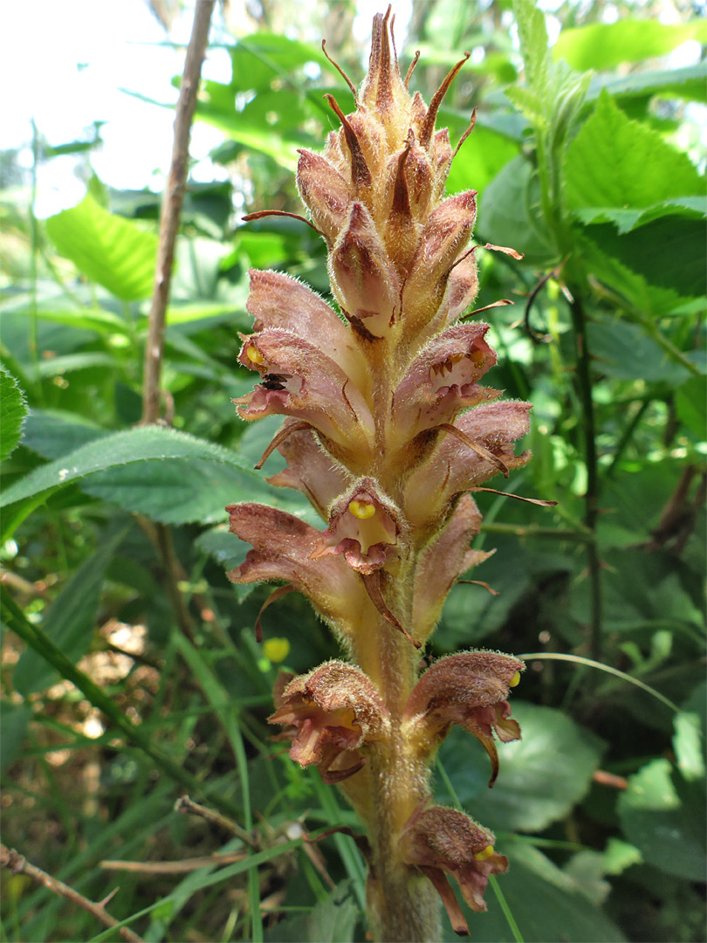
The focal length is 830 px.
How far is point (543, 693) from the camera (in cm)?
21.1
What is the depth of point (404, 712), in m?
0.120
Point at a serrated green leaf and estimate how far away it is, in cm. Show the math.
Pixel: (523, 770)
Endpoints: (438, 791), (600, 752)
Size in pixels = sqrt((600 - 438)**2 + (791 - 752)**2) = 167 px
Real size ~ 3.5 cm
Distance from the camera = focal length * real size / size in pixels = 830 * 3.5 / 167 = 17.4 cm
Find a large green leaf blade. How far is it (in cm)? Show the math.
Pixel: (68, 621)
Endpoints: (24, 696), (122, 530)
Size in pixels = sqrt((122 - 24)**2 + (696 - 530)**2) = 193 px
Real size ~ 4.0 cm
Distance from the camera = focal length * real size / size in pixels = 830 * 4.0 / 193 = 17.2 cm
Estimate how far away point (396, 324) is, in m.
0.118
